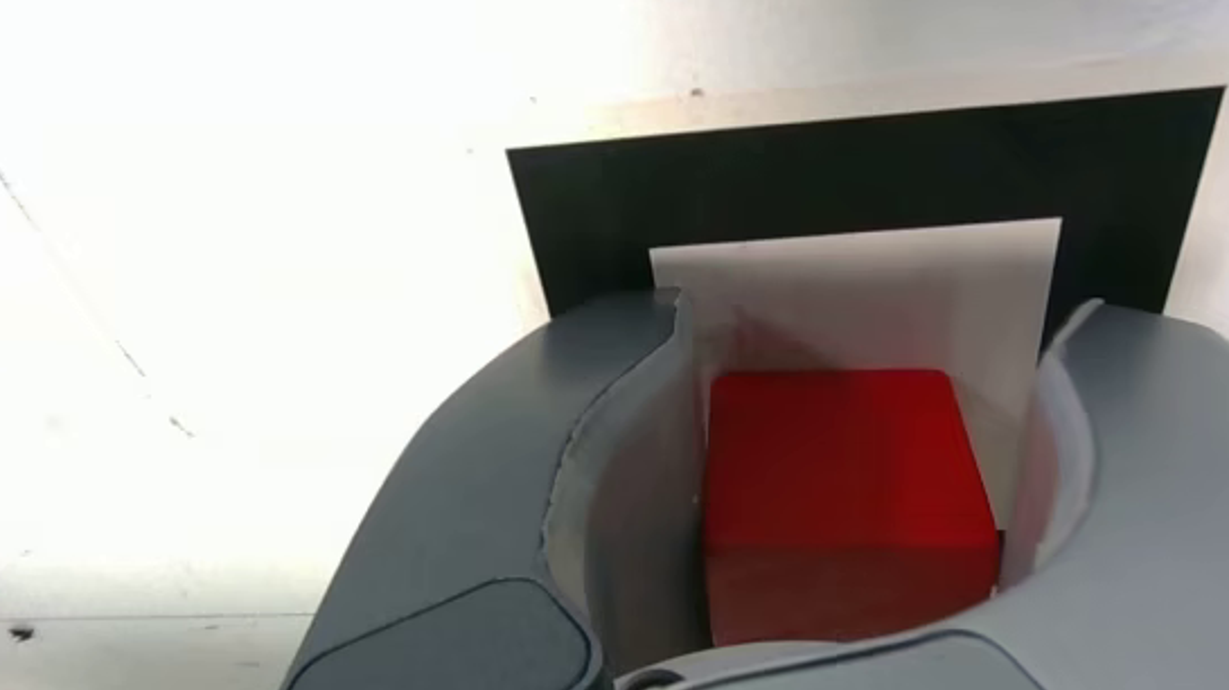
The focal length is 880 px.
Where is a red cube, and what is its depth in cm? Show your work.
Position in the image: (851, 528)
Edge pixels: (705, 509), (986, 499)
Apparent span = sqrt((986 - 705)^2 + (509 - 499)^2) = 281 px
True span ≈ 3.9 cm
Distance = focal length * true span / apparent span = 880 * 3.9 / 281 = 12.2 cm
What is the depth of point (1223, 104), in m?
0.116
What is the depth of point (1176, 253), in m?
0.131
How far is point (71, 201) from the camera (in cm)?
13.5
